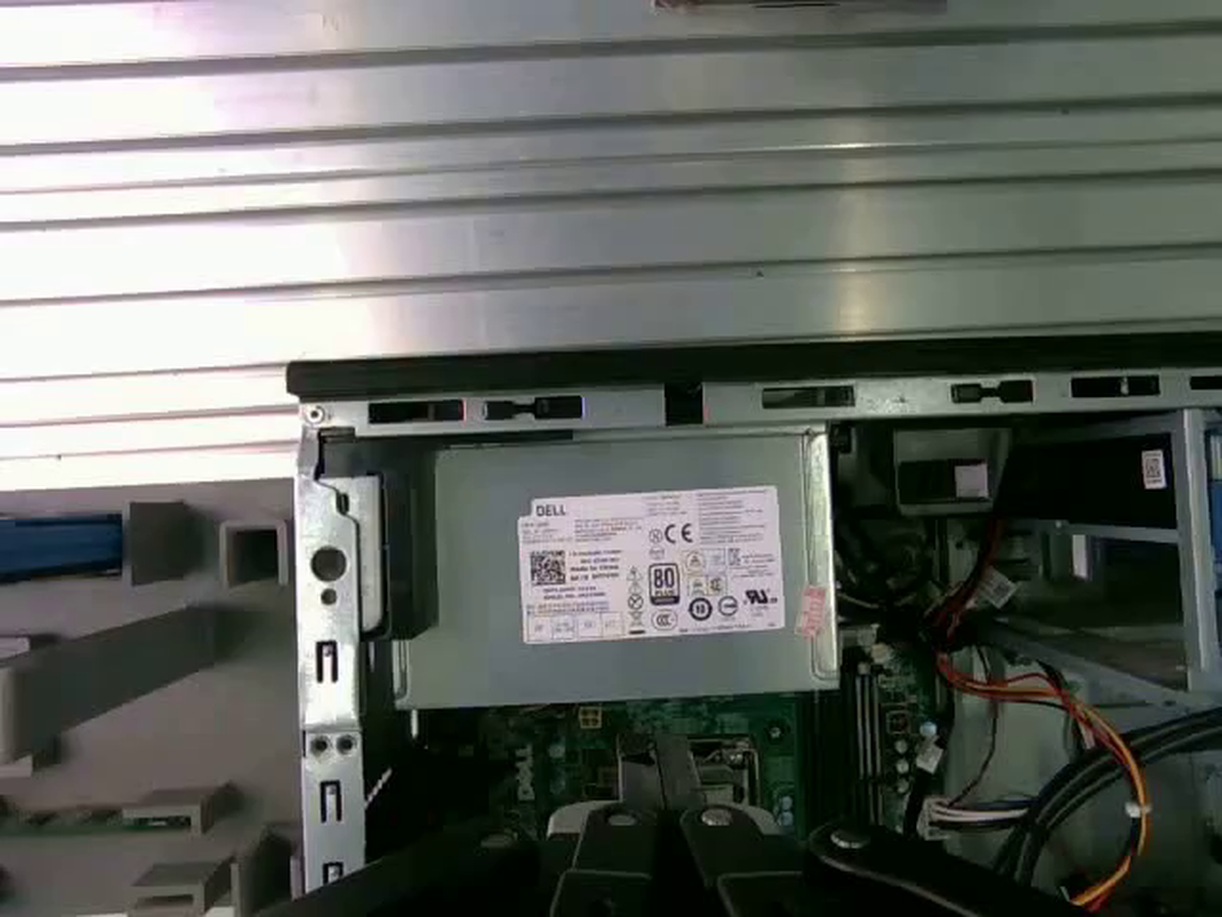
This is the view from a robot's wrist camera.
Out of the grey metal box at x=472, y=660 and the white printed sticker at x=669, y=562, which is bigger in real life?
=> The grey metal box.
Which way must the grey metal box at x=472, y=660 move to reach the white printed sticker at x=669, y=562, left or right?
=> Right.
